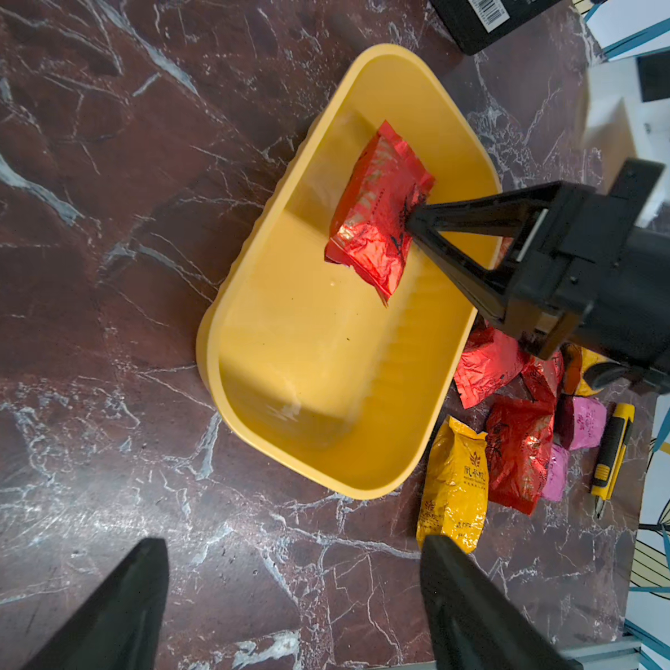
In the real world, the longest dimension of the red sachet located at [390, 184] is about 8 cm.
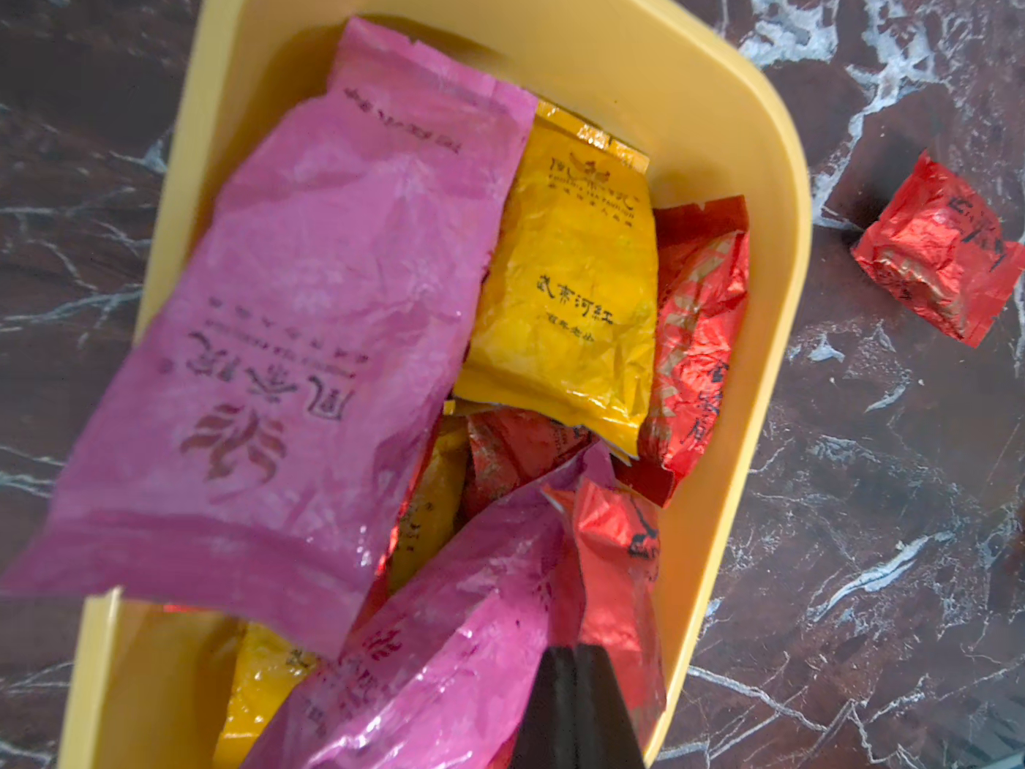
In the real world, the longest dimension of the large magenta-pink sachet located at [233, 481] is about 13 cm.
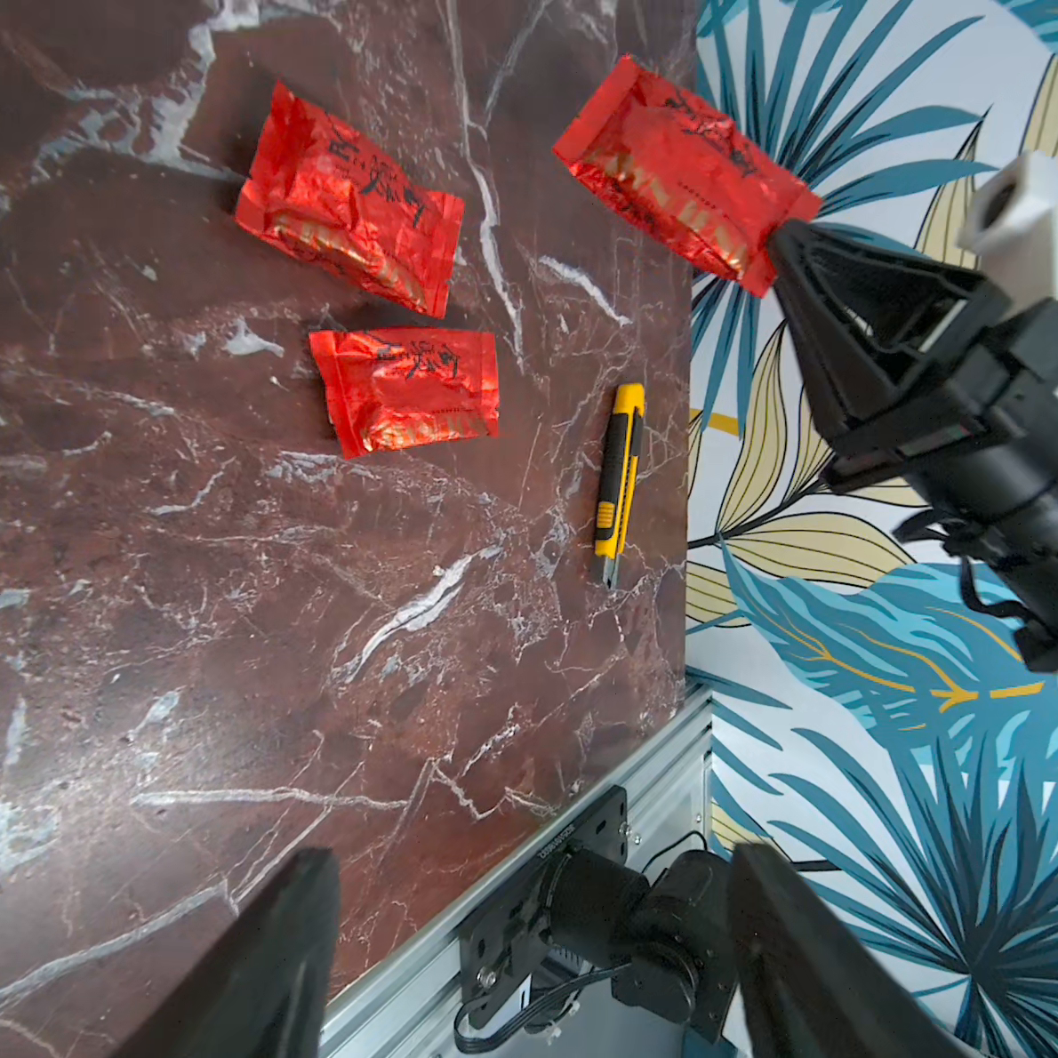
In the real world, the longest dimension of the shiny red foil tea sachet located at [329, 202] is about 9 cm.
